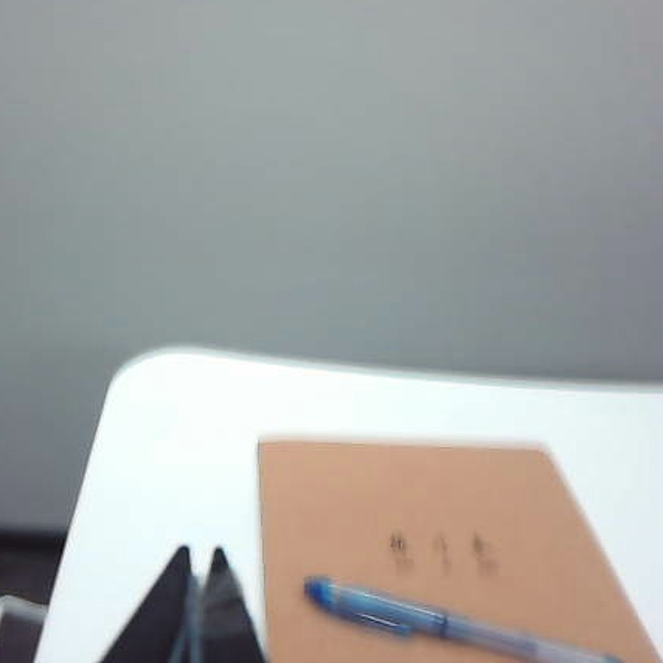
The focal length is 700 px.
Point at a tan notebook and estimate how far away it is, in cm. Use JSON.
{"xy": [475, 531], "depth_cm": 38.1}
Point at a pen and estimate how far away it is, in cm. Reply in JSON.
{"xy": [357, 604], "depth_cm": 33.3}
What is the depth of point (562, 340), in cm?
89.9
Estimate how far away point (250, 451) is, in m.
0.425
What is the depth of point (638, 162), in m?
0.773
